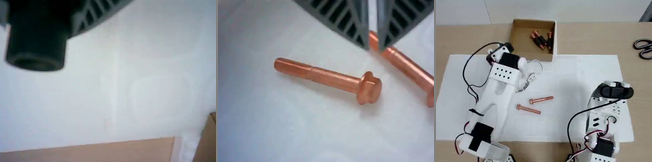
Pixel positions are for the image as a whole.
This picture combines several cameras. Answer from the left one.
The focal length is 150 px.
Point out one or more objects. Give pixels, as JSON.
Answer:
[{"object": "black sleeve", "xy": [35, 47]}]

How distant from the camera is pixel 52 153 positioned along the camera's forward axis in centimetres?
21.6

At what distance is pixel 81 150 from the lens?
22.2 centimetres

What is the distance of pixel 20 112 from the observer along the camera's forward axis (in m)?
0.244
